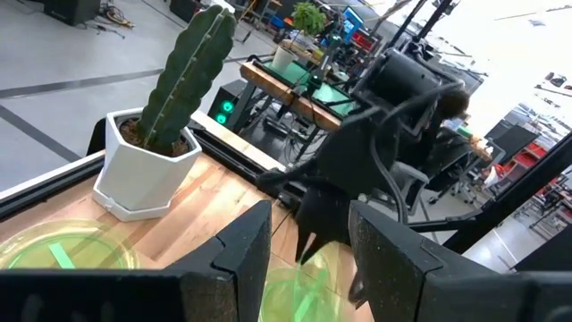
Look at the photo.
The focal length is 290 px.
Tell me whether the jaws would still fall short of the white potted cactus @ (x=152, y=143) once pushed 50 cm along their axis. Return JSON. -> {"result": false}
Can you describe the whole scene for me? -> A tilted view shows a wooden tabletop with a potted plant and round, see-through yellow-green items on it. Black gripper fingers reach in from the bottom edge, and a black mechanical device stands beyond them. Behind is a large, bright workspace with benches, equipment and a grey floor.
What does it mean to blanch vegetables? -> Boil briefly, then chill in ice water
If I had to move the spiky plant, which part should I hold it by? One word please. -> Pot
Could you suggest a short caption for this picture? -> A cactus in a robotics workshop
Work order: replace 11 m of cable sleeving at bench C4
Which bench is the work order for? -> Bench C4
